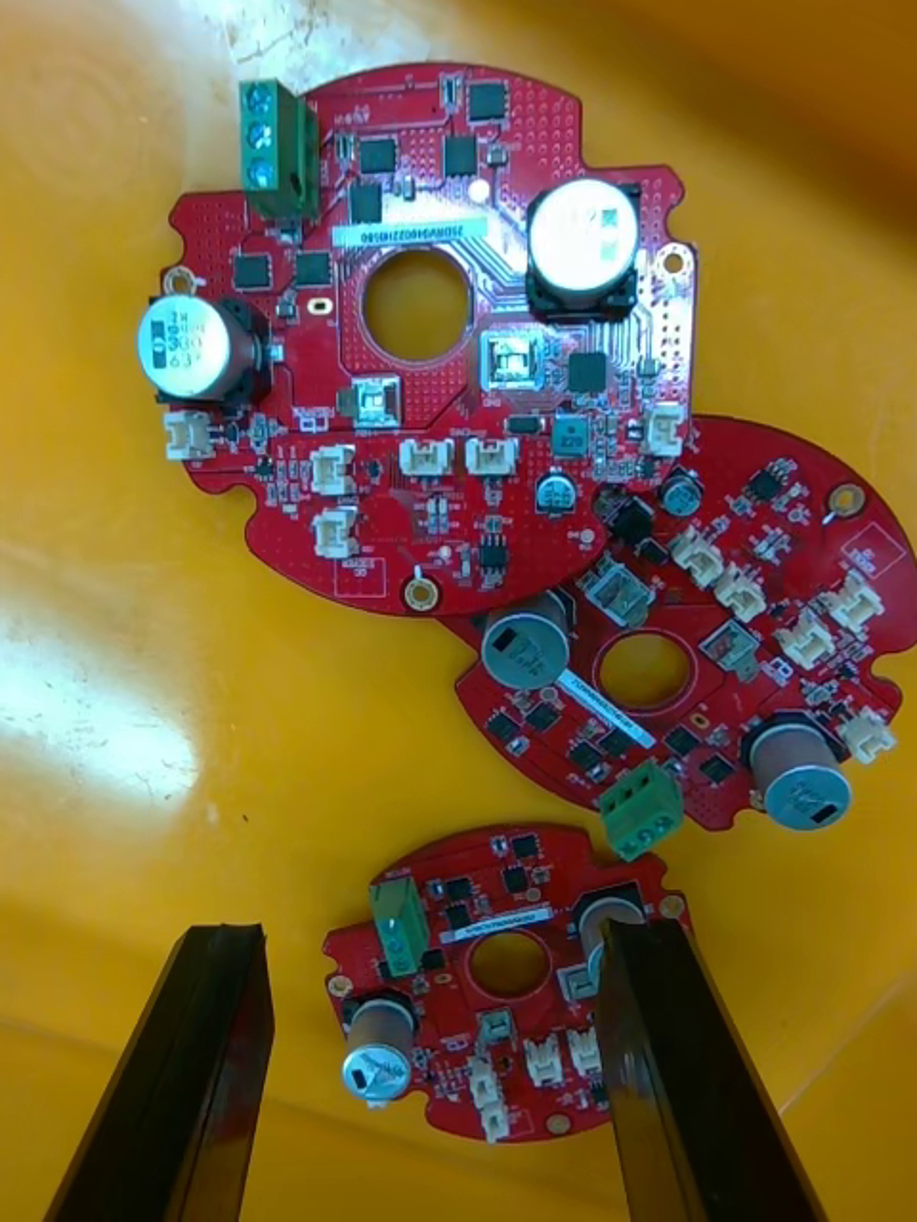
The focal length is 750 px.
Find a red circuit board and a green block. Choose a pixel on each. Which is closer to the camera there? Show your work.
Red circuit board: at (449, 1007), depth ≈ 18.7 cm
Green block: at (640, 808), depth ≈ 15.8 cm
Comparison: 15.8 < 18.7
Closer: green block
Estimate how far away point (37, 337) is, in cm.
13.6
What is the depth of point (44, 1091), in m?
0.195
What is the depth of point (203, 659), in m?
0.161
